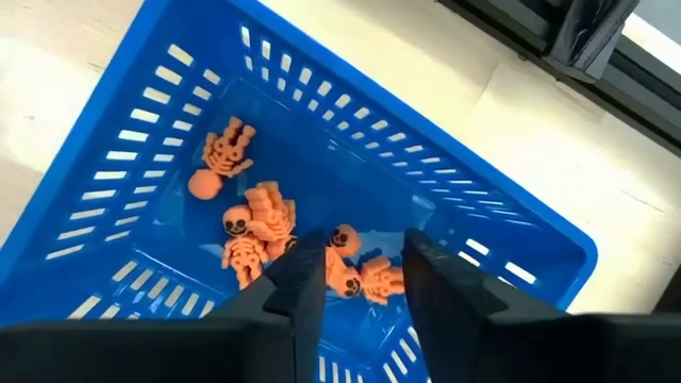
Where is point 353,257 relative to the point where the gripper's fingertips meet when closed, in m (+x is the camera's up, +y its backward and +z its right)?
(-0.013, -0.049, -0.003)

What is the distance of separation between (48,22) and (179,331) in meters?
0.160

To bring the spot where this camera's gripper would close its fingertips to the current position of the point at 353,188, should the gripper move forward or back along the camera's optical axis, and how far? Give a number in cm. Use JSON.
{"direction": "forward", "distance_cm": 4.7}

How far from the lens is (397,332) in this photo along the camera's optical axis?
0.168m

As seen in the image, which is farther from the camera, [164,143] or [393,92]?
[393,92]

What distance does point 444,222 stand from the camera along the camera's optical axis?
0.531ft

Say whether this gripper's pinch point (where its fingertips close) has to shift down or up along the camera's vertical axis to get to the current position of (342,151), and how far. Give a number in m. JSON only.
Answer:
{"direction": "up", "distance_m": 0.035}

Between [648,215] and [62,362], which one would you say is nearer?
[62,362]

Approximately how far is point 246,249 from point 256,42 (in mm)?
80

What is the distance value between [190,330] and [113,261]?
122mm

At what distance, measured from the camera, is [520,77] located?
0.528 ft

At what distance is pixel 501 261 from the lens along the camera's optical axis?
0.141m

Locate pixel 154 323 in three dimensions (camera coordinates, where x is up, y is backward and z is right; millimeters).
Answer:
(-14, -36, -19)

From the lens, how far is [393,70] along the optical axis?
15.3 centimetres

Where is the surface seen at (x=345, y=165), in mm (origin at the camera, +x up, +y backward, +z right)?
(11, -153, 3)

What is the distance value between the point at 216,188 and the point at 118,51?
63 millimetres

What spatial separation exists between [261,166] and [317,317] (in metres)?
0.080

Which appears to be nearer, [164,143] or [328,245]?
[164,143]

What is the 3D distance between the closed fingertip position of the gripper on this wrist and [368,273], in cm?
4.8

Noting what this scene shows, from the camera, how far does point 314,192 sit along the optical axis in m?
0.153

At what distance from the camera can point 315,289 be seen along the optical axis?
77 millimetres

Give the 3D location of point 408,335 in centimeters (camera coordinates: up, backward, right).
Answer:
(-6.9, -16.2, 3.3)

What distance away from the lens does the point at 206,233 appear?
14.8 centimetres

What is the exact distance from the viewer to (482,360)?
0.061 meters

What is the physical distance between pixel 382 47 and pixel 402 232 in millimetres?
84

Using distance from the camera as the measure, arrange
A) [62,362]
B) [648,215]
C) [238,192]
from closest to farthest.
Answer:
[62,362], [238,192], [648,215]

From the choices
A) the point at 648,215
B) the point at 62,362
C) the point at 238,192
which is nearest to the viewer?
the point at 62,362
